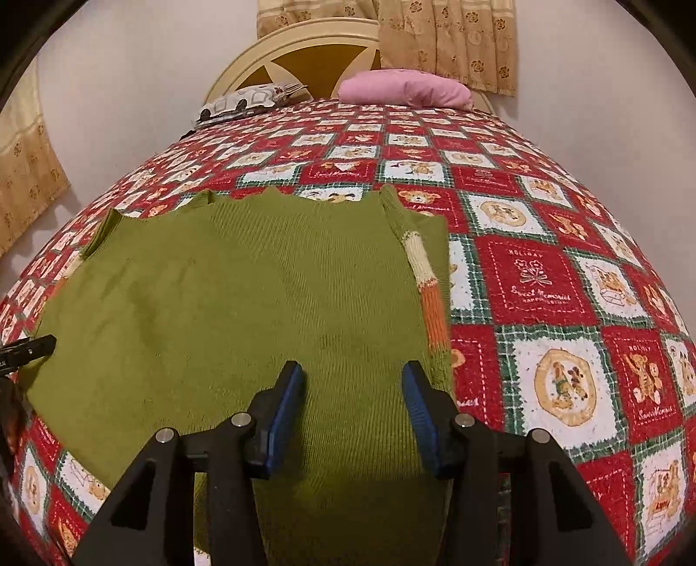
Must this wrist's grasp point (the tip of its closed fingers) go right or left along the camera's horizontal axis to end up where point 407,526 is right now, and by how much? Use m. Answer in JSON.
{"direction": "right", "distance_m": 0.021}

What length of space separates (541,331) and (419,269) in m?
0.092

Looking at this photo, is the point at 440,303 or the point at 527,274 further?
the point at 527,274

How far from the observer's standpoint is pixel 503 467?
0.195ft

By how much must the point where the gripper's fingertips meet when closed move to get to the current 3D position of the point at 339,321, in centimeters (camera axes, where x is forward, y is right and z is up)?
(1.1, -0.7, 2.5)

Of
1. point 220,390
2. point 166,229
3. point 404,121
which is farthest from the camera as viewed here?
point 404,121

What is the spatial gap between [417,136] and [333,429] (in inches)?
21.59

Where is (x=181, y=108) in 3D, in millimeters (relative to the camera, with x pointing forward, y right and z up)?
(1288, -1244, 1406)

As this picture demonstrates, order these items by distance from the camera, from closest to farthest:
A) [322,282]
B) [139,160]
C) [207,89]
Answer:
[322,282] < [207,89] < [139,160]

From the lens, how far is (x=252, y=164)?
39.0cm

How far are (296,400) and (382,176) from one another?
27.8 centimetres

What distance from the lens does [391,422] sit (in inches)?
4.07

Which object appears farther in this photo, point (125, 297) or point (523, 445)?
point (125, 297)

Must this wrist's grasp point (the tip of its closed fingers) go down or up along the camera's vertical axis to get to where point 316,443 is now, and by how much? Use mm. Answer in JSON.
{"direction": "down", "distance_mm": 23}

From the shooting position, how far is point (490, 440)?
0.062 metres

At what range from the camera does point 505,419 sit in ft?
0.358

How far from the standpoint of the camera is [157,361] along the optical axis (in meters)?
0.130

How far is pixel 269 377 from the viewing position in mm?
123

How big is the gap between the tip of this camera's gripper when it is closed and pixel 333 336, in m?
0.021

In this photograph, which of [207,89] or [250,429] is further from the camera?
[207,89]

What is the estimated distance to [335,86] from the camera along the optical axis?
46.53 inches

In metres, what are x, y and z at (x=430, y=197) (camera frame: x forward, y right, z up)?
(0.262, 0.085, 0.109)

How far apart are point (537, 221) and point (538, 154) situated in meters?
0.445

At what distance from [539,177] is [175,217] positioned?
51.4 centimetres

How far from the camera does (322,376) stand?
0.119 meters

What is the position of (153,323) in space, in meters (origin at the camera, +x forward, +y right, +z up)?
(0.149, -0.137, -0.016)
